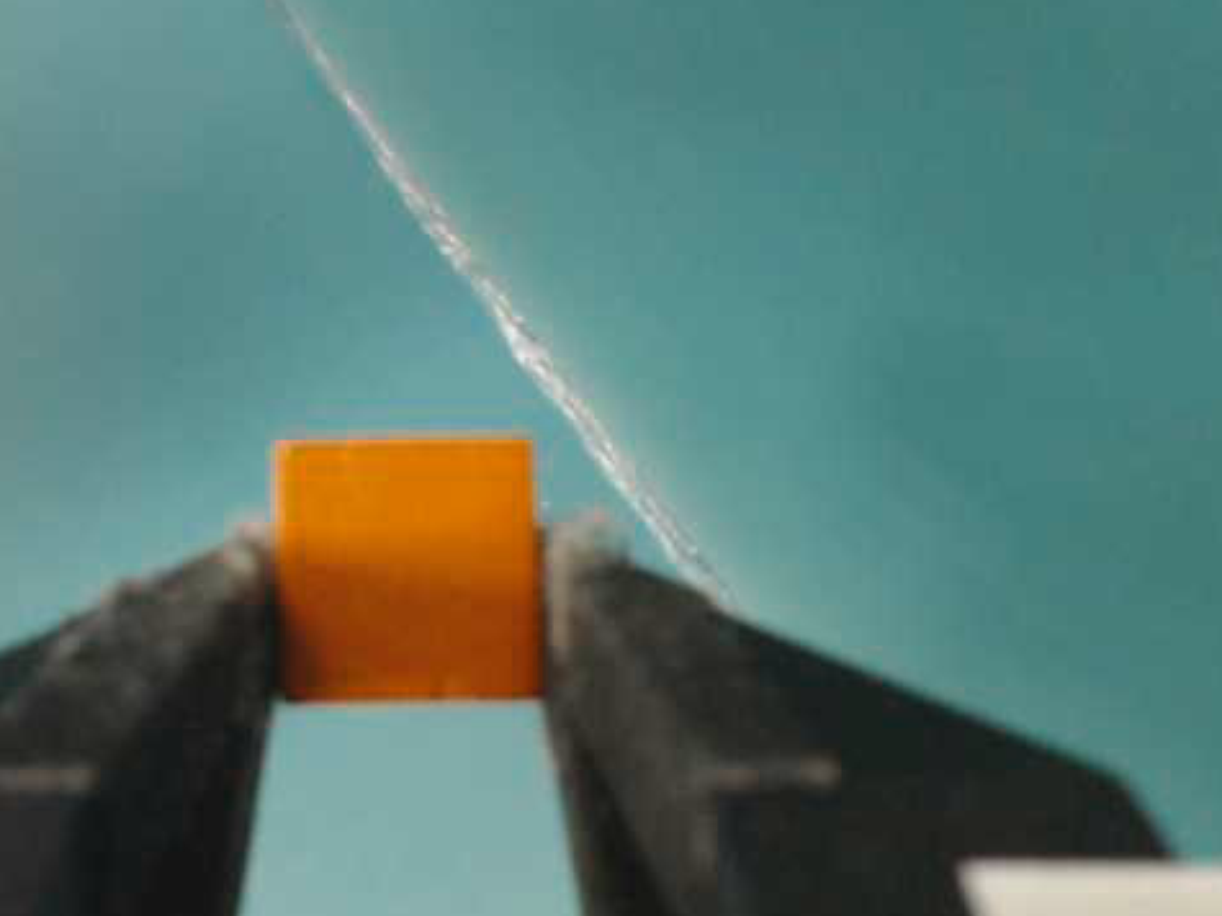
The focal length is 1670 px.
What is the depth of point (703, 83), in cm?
30.9
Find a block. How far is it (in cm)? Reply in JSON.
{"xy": [405, 533], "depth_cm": 15.3}
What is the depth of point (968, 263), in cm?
29.8
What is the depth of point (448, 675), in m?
0.152
